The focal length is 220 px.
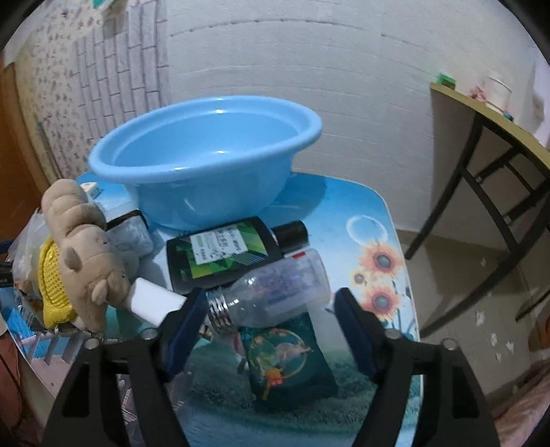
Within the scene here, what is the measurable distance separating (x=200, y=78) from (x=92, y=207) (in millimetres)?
690

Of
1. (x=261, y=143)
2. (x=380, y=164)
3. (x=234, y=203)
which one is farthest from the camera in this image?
(x=380, y=164)

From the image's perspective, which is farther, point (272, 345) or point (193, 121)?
point (193, 121)

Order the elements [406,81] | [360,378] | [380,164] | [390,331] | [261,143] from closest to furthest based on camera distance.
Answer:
[390,331]
[360,378]
[261,143]
[406,81]
[380,164]

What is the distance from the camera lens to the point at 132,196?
0.170m

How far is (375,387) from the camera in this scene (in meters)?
0.107

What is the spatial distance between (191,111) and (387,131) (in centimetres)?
62.8

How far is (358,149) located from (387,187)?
207mm

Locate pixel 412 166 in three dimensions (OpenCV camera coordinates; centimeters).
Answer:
(52.1, -21.9, 68.5)

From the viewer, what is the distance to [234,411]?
0.314 ft

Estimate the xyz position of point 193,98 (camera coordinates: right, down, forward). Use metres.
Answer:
(-0.291, -0.452, 0.648)

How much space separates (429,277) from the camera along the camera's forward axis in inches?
31.16

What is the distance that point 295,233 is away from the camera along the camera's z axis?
186 mm

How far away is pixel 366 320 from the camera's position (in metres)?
0.078

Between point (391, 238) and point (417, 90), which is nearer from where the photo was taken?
point (391, 238)

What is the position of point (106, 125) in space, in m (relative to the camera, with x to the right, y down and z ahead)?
(-0.808, -0.486, 0.734)

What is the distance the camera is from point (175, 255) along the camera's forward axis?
0.513ft

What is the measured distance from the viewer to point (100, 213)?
126 millimetres

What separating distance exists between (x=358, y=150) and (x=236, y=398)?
0.771 m

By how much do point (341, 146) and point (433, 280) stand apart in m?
0.726

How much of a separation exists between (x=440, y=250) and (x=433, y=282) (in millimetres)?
241

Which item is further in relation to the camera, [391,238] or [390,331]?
[391,238]

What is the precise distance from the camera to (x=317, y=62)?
0.517 meters
